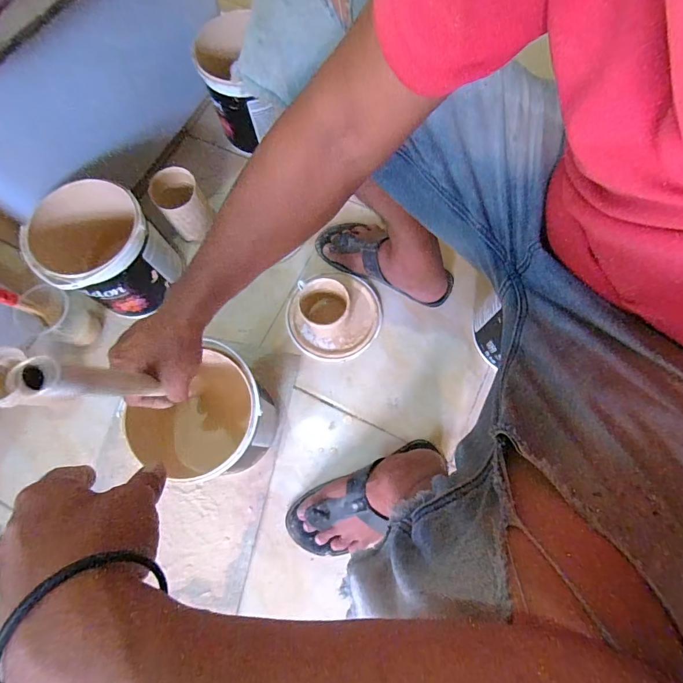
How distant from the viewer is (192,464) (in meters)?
0.612

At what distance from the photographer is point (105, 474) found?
0.662 metres

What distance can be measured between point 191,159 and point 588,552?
0.954 metres

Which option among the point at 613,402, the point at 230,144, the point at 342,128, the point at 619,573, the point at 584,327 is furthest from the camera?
the point at 230,144

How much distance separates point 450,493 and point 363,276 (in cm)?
54.5

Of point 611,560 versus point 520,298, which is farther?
point 520,298

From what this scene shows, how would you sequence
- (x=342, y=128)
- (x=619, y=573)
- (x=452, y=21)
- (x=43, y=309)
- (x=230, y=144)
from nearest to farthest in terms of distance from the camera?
1. (x=619, y=573)
2. (x=452, y=21)
3. (x=342, y=128)
4. (x=43, y=309)
5. (x=230, y=144)

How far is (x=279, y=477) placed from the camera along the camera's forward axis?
0.668m

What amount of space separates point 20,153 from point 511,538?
988mm

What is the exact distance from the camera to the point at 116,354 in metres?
0.403

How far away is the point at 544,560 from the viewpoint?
193 mm

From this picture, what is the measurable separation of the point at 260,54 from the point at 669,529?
0.520 meters

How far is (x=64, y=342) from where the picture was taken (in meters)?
0.700

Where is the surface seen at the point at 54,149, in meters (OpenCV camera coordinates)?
(-0.562, -0.376, 0.763)

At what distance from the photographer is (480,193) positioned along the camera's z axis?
1.380 feet

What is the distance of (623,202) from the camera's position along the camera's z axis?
0.236 metres

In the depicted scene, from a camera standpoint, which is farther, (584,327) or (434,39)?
(584,327)

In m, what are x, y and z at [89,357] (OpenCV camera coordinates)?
(-0.469, 0.030, 0.724)

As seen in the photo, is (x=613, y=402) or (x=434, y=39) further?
(x=613, y=402)

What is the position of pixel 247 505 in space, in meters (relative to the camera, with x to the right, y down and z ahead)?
(-0.158, 0.274, 0.653)

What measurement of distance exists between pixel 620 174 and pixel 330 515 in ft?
1.840

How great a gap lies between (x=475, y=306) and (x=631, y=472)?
557mm

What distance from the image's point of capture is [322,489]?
2.091 feet
